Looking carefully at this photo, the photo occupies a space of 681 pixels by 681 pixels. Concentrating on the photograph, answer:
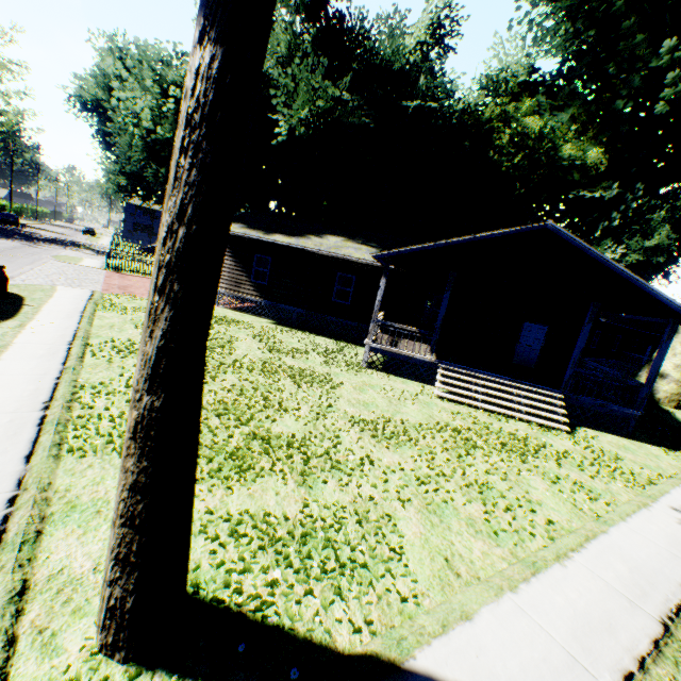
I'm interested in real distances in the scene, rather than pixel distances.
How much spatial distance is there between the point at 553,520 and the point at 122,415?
8372 mm

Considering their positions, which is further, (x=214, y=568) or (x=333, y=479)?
(x=333, y=479)

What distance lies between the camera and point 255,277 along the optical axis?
80.8 ft

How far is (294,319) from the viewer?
64.7 feet

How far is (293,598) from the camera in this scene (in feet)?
12.2

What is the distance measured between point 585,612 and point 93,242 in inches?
2474

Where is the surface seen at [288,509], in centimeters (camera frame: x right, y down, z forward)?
(-77, 252, 509)

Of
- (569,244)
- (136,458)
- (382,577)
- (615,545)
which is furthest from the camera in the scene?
(569,244)

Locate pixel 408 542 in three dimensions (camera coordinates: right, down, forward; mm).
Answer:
(984, 2938, 4961)

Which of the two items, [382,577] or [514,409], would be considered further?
[514,409]

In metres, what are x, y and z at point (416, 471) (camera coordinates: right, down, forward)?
(1.55, 2.67, 6.93)

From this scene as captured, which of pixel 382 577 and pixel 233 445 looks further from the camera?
pixel 233 445

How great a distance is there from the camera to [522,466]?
8.25 meters

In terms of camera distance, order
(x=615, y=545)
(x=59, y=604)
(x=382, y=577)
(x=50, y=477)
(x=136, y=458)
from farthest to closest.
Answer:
(x=615, y=545), (x=50, y=477), (x=382, y=577), (x=59, y=604), (x=136, y=458)

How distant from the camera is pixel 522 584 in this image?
4.52 metres

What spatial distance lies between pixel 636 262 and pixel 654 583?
69838mm

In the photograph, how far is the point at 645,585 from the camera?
5.01 meters

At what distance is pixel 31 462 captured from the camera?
4734 millimetres

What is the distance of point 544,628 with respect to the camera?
3959mm

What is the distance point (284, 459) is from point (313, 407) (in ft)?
8.69

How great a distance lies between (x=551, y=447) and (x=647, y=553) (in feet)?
14.0

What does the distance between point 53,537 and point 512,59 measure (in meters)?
44.3

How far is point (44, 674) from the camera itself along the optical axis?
270 cm
